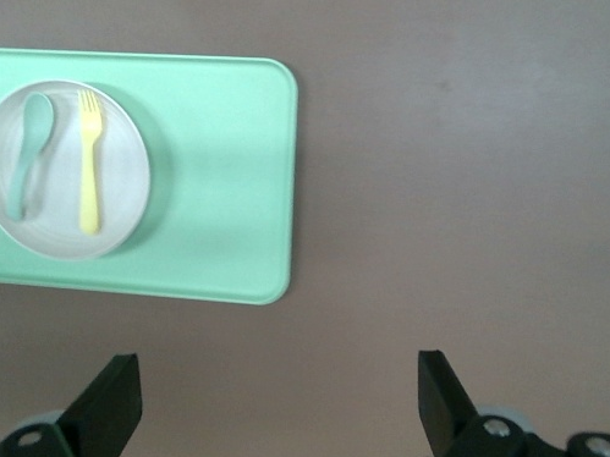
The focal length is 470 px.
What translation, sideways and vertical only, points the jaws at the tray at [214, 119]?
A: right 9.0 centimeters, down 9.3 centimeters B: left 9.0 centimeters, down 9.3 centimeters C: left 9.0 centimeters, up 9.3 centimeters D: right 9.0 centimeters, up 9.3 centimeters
C
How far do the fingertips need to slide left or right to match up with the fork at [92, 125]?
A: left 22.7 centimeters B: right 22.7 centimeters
A
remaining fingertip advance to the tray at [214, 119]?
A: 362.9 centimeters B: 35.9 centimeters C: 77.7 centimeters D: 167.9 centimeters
B
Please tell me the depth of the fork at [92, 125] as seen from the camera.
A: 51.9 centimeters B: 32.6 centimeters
A
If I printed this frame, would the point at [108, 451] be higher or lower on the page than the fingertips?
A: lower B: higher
A
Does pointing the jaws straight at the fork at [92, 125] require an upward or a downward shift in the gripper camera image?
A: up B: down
A
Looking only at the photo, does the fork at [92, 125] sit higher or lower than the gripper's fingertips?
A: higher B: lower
A
